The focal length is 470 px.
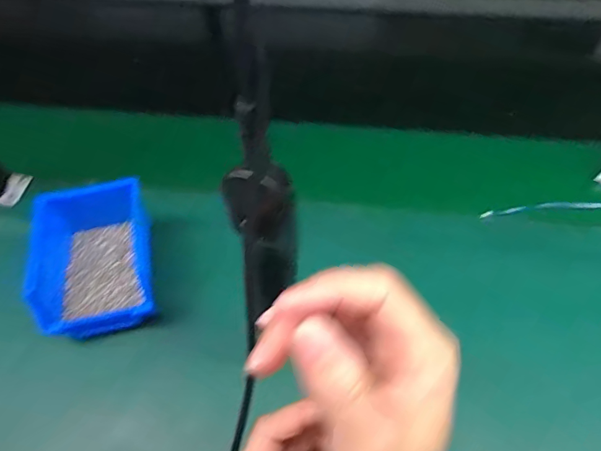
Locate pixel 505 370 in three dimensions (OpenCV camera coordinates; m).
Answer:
(0.241, 0.171, 0.554)

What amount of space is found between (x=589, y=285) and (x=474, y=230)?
135mm

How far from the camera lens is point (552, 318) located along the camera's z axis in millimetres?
538

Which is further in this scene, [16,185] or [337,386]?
[16,185]

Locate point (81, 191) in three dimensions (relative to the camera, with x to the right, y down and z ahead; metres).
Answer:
(-0.232, -0.036, 0.499)

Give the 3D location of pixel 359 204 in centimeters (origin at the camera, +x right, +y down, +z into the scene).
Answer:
(7.2, -2.6, 57.4)

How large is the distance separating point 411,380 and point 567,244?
1.467 ft

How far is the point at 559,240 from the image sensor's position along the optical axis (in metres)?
0.539

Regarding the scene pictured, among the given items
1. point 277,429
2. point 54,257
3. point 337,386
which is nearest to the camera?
point 337,386

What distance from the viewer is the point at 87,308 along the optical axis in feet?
1.550

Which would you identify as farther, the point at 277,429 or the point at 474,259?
the point at 474,259

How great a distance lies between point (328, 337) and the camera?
15.8 cm

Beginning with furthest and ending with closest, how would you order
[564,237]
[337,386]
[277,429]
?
[564,237]
[277,429]
[337,386]

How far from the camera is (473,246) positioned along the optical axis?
22.69 inches

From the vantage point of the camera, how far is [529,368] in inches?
21.33

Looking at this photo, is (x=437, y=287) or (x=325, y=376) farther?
(x=437, y=287)

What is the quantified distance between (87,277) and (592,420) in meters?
0.551

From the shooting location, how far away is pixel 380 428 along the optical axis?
6.34 inches

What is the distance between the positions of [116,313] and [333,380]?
356 mm

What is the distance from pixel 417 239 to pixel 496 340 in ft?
0.496

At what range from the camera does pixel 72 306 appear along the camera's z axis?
1.582 feet

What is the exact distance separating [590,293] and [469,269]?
129 millimetres

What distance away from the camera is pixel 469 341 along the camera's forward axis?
575 mm
